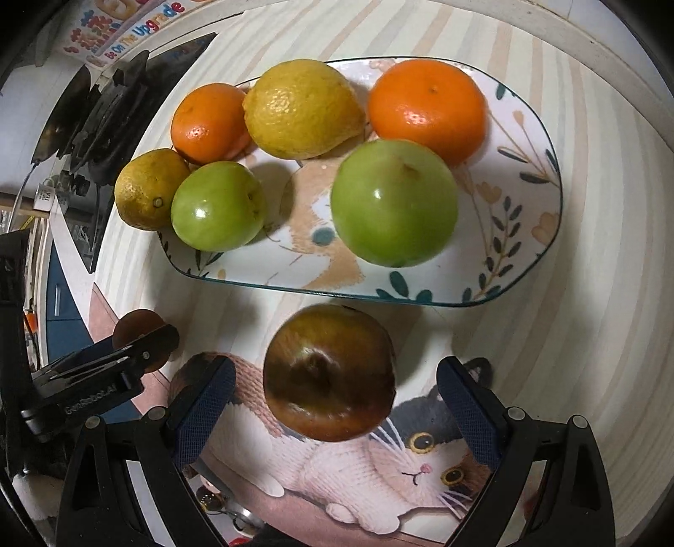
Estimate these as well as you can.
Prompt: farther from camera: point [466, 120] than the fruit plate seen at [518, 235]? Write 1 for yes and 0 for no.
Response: 0

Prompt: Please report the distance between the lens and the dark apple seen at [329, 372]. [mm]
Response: 95 mm

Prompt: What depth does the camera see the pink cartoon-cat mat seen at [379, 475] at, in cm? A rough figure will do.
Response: 14 cm

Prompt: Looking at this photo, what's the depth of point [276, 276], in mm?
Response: 138 mm

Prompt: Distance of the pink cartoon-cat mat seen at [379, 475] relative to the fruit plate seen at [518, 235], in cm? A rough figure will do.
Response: 17 cm

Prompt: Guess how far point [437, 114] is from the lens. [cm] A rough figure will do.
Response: 9 cm

